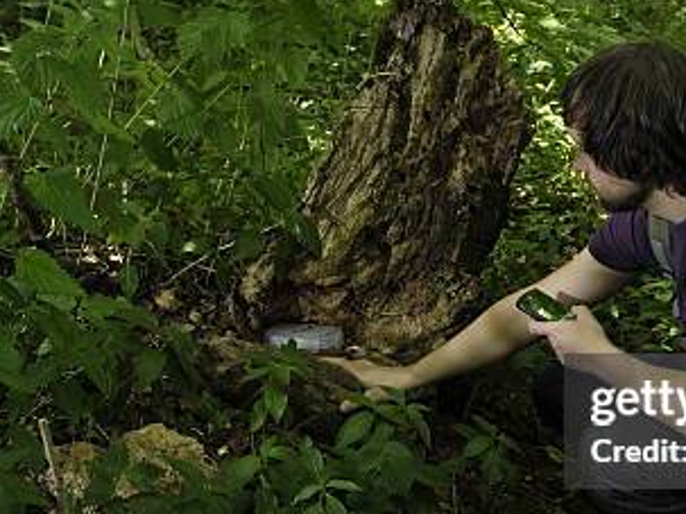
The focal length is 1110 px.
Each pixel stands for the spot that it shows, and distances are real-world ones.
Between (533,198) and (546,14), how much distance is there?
0.82 metres

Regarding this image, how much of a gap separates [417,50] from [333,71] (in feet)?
6.20

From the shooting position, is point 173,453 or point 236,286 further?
point 236,286

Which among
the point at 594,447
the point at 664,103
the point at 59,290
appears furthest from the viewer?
the point at 594,447

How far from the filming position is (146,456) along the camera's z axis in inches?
105

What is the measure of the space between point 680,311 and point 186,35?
1.40 metres

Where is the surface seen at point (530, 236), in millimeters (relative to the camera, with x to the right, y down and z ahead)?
(785, -85, 4579)

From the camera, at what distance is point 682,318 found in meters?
2.77

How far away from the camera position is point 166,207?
3.74m

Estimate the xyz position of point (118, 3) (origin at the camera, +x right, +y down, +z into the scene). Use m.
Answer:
(-0.53, -0.60, 2.70)

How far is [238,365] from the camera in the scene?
2.99 metres

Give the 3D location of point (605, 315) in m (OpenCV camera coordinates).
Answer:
(0.99, 0.22, 4.09)

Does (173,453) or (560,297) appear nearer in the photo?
(173,453)

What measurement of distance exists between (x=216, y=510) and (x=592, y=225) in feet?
8.90

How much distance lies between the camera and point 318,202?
341 cm

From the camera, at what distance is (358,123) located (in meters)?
3.40

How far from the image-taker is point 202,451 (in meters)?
2.75

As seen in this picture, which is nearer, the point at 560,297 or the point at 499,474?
the point at 499,474

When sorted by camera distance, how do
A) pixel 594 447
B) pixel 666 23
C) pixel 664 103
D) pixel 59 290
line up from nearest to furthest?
pixel 59 290, pixel 664 103, pixel 594 447, pixel 666 23

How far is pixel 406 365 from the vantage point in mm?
3177

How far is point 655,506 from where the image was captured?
287 centimetres

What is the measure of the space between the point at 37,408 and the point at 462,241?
137 cm

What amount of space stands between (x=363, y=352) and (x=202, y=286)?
23.7 inches
